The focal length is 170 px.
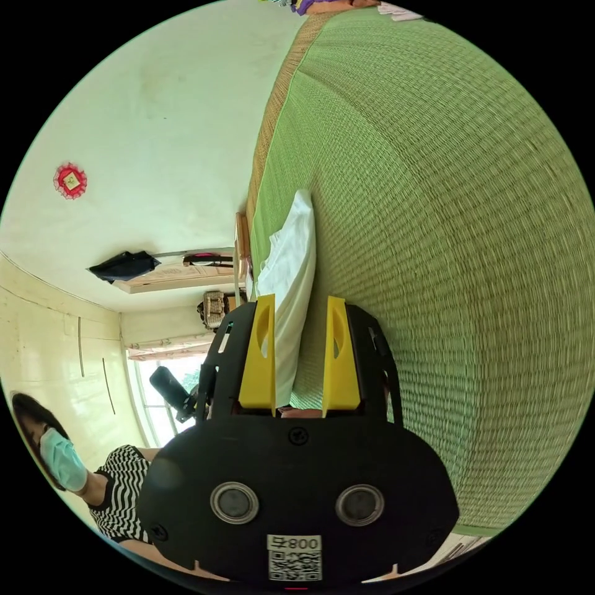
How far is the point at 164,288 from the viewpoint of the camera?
1.850 m

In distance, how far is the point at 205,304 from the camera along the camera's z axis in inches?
89.16

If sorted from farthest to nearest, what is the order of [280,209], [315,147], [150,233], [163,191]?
1. [150,233]
2. [163,191]
3. [280,209]
4. [315,147]

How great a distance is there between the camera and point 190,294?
2264mm

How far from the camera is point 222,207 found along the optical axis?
0.901m

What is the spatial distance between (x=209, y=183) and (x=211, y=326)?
209.4 centimetres

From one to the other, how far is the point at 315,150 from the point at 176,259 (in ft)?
5.196

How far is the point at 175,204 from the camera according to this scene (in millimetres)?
741

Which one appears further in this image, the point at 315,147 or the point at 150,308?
the point at 150,308

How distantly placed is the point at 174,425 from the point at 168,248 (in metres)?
3.466

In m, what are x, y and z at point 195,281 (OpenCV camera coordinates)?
(-1.337, -0.274, 2.006)

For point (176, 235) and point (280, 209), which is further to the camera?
point (176, 235)

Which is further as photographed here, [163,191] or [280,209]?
[163,191]

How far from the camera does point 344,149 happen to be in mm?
137

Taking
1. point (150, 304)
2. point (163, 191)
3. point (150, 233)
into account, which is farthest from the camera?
point (150, 304)

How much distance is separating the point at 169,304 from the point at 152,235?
2.005m

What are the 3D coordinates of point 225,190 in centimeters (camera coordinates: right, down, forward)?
(-39.6, -60.6, 77.9)

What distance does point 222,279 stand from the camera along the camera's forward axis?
7.030 feet

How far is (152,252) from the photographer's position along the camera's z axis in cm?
107.4

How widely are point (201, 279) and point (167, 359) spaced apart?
1847mm

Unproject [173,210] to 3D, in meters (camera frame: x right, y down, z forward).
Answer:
(-0.735, -0.540, 0.777)

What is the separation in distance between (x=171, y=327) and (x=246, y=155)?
9.941ft

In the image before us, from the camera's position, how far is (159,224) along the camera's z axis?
0.833 meters
